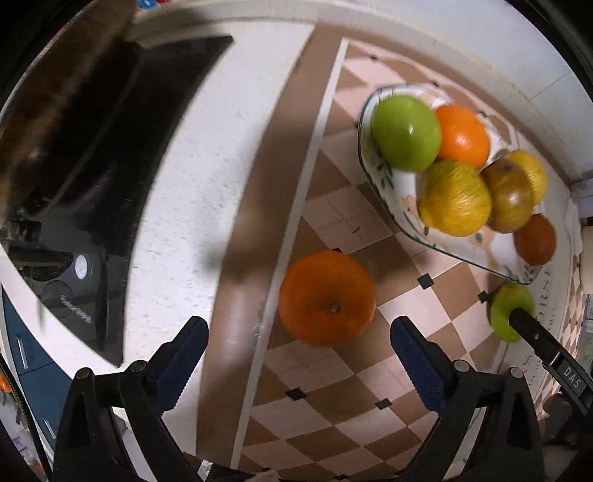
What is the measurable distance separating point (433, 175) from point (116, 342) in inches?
12.31

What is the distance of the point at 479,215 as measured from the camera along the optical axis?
0.384 ft

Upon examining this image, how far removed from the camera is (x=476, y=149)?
0.414ft

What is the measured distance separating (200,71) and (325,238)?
9.00 inches

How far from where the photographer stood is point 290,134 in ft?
0.574

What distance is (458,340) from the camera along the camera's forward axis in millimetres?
169

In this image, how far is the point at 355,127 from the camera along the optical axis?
0.176 metres

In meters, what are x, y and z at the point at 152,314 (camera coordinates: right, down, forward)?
(-0.128, 0.055, 0.166)

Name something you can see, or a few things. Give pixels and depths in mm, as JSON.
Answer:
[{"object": "fruit plate", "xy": [398, 185], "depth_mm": 166}, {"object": "checkered tabletop", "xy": [334, 375], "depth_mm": 166}]

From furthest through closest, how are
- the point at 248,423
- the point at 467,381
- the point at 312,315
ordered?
the point at 248,423
the point at 312,315
the point at 467,381

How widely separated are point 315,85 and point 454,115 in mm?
132

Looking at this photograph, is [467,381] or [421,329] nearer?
[467,381]

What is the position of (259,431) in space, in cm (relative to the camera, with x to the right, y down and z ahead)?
(-3.6, 16.8, 16.2)

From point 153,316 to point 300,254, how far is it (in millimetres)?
141

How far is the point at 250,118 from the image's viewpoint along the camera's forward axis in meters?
0.176

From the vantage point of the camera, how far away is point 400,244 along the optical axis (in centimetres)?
17.2

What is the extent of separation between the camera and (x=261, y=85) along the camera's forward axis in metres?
0.178

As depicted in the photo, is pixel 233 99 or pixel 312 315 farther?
pixel 233 99
